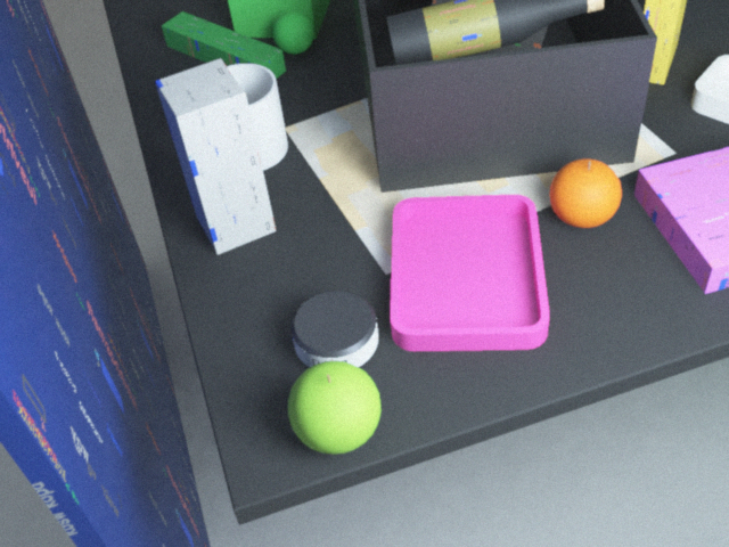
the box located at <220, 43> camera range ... 122.1 centimeters
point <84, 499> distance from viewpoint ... 71.5 centimeters
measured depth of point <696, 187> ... 95.3 centimeters
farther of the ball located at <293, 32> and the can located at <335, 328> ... the ball
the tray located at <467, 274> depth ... 94.6 centimeters
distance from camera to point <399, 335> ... 87.7 centimeters
